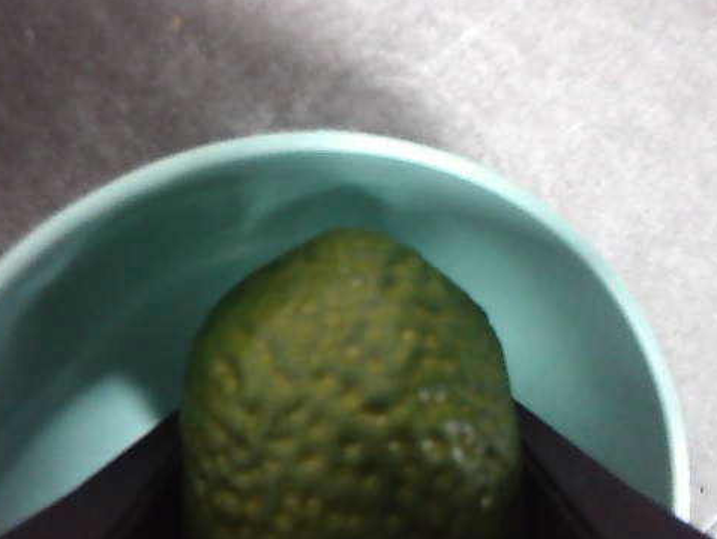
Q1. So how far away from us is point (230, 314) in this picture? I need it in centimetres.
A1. Around 10.3 cm

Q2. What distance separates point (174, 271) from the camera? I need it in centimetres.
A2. Around 14.1 cm

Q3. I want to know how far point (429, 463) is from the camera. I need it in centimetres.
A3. Around 8.8 cm

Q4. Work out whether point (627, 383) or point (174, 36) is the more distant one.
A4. Point (174, 36)

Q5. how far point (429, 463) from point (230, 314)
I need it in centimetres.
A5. Around 3.7 cm

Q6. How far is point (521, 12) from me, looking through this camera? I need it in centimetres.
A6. Around 15.8 cm

